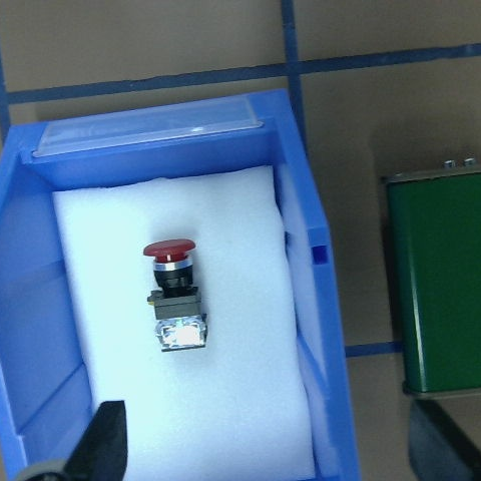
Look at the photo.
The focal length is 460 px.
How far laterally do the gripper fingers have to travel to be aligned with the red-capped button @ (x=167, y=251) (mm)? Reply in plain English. In the left-right direction, the red-capped button @ (x=167, y=251) is displaced from the claw by 61 mm to the left.
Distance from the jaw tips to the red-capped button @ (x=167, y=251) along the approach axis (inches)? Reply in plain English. In the pointing direction, the distance still to close between the jaws and the red-capped button @ (x=167, y=251) is 6.6 in.
